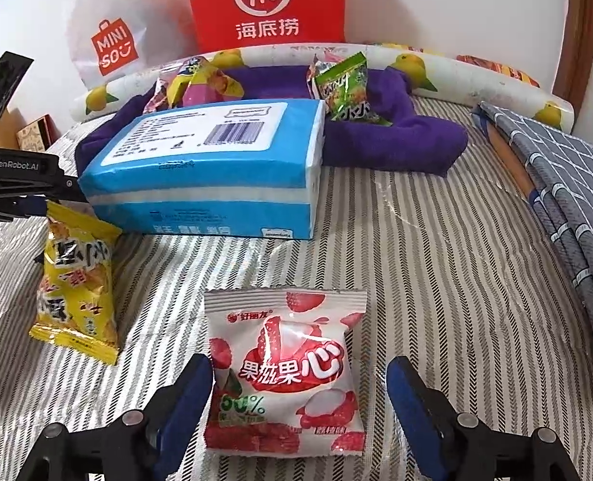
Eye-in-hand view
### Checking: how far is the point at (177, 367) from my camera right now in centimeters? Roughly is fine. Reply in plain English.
Along the camera's viewing axis, the point at (177, 367) is 12 cm out.

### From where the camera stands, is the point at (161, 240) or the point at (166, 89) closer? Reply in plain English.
Depth-wise, of the point at (161, 240) and the point at (166, 89), the nearer is the point at (161, 240).

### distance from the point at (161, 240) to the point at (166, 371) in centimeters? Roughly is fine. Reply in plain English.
Measured in 3D, the distance from the point at (161, 240) to the point at (166, 371) is 9 cm.

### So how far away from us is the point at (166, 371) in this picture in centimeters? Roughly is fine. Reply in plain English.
The range from the camera to the point at (166, 371) is 12 cm.

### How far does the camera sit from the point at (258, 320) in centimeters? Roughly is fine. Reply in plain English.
From where the picture was taken, the point at (258, 320) is about 11 cm away.

